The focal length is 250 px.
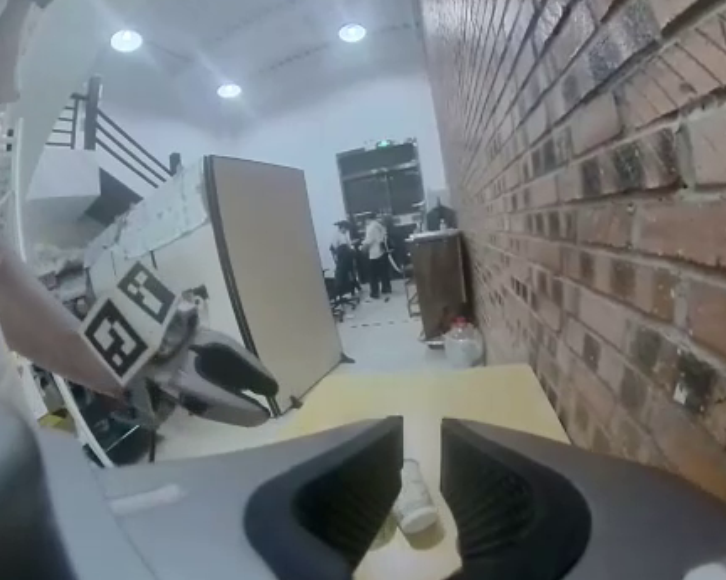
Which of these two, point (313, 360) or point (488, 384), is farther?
point (313, 360)

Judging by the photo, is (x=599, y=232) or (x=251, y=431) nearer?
(x=599, y=232)

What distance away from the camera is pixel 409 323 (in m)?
3.150

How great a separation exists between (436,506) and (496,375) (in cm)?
38.1

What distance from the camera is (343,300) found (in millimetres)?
4524

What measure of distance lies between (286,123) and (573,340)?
645.3cm

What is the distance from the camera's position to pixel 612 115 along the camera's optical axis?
0.148 m

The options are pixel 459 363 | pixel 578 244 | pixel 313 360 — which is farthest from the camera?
pixel 313 360

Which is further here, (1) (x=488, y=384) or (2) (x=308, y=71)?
(2) (x=308, y=71)

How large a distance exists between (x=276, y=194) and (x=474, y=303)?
179.5 cm

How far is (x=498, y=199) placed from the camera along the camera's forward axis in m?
0.723

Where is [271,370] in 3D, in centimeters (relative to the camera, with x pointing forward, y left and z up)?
(179.6, 66.9, -56.9)

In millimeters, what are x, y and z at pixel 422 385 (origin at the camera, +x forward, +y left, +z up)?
(625, -149, -252)

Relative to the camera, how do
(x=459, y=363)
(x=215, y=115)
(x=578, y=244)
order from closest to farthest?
(x=578, y=244)
(x=459, y=363)
(x=215, y=115)

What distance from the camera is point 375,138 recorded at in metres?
4.891

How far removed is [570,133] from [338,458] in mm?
422

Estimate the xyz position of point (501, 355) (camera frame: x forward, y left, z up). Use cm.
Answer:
(97.9, -59.7, -29.3)

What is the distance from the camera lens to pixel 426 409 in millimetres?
536

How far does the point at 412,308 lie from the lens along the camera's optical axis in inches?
136.46

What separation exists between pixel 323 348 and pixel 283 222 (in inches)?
44.14

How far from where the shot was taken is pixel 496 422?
42.8 cm

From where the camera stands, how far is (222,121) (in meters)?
4.846

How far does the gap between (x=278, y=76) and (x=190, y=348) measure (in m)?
6.945
